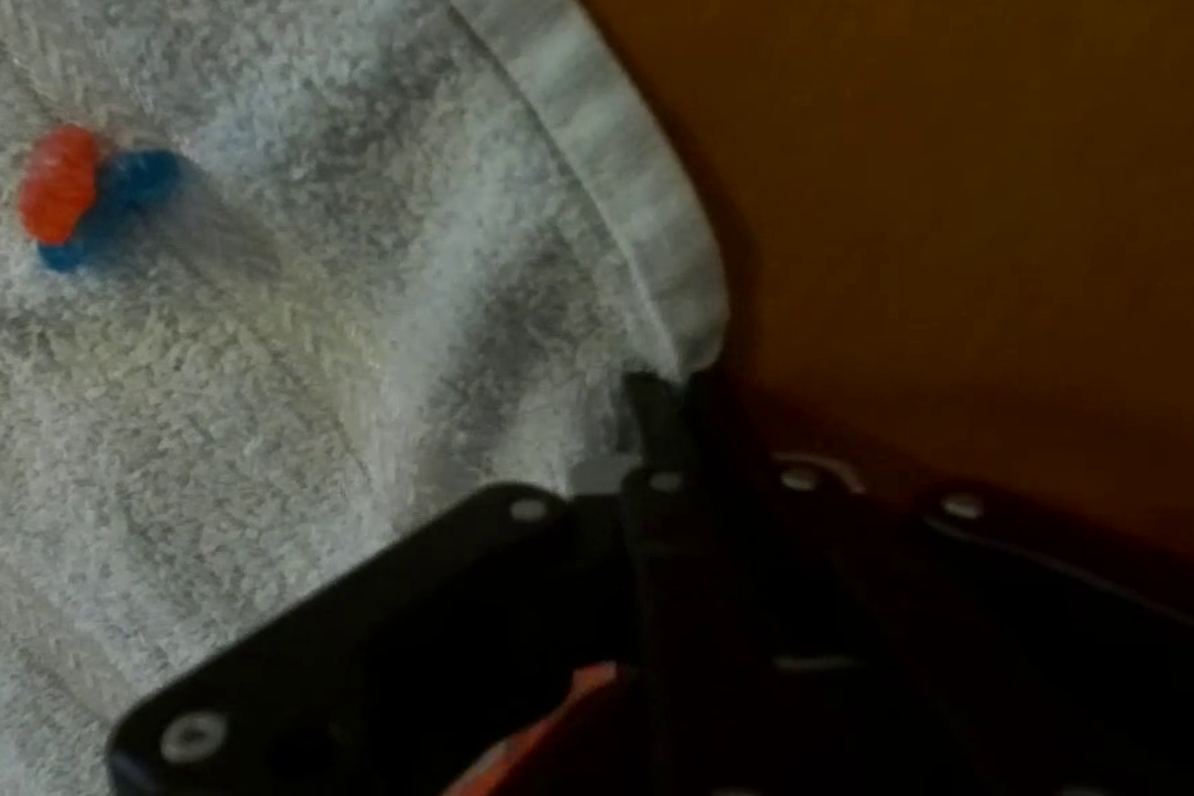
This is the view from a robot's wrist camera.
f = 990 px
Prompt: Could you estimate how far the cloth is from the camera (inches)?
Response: 7.7 in

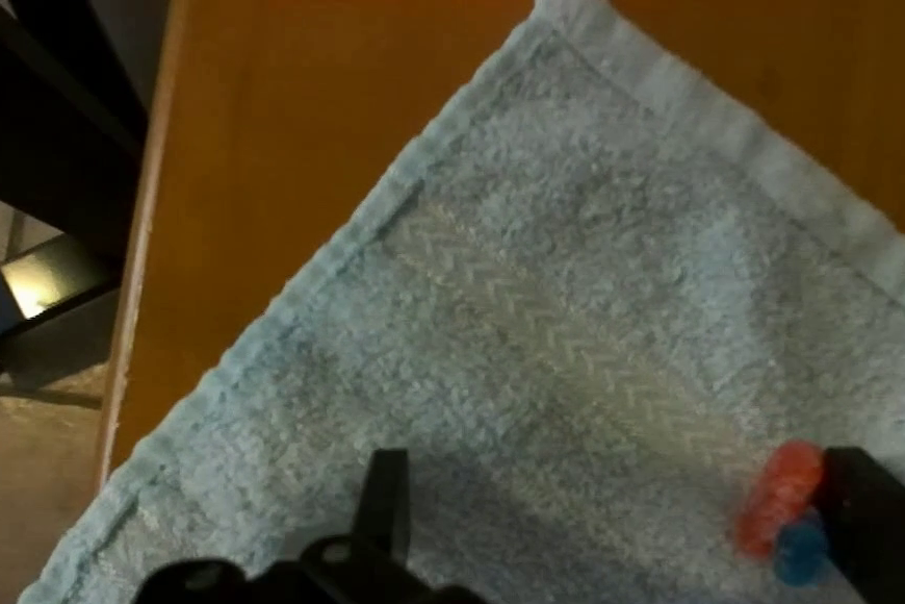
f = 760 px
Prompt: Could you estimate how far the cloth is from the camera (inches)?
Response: 6.7 in

